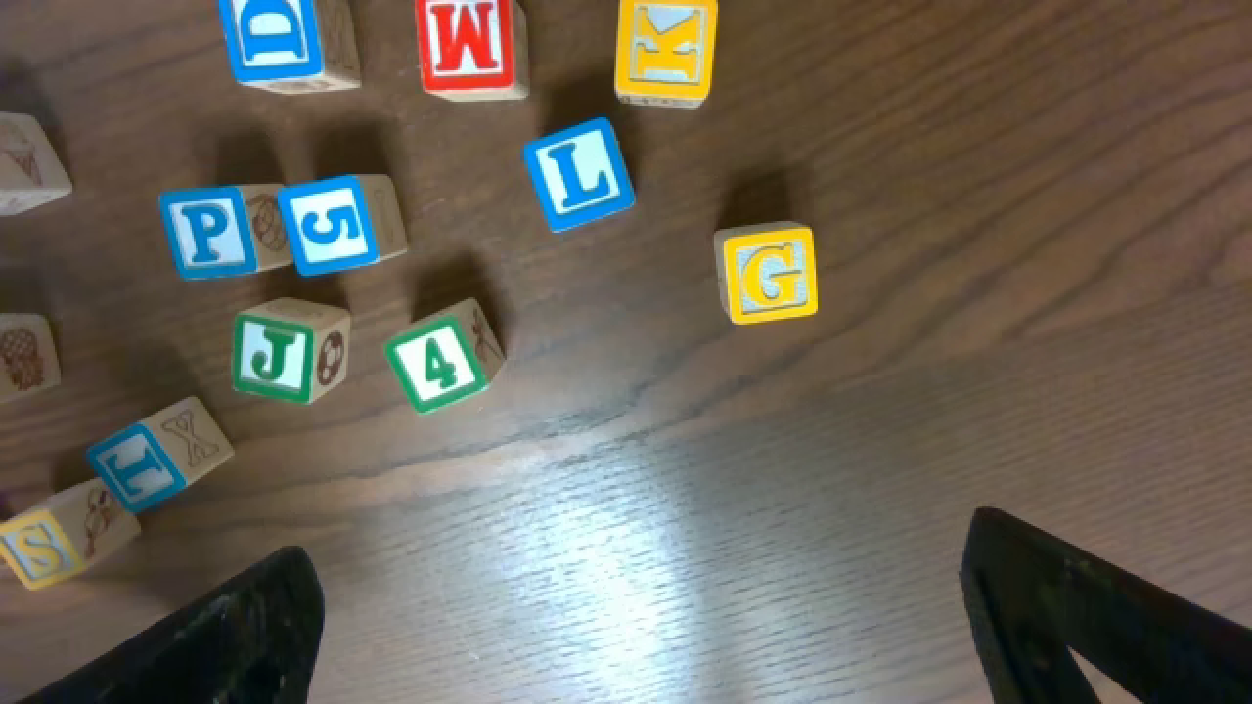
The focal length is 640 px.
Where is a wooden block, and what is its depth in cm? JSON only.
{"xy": [767, 261], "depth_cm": 21.4}
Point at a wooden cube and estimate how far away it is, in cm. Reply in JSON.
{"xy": [294, 333], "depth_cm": 22.7}
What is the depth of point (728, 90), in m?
0.23
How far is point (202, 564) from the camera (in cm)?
28.9
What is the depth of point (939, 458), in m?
0.26
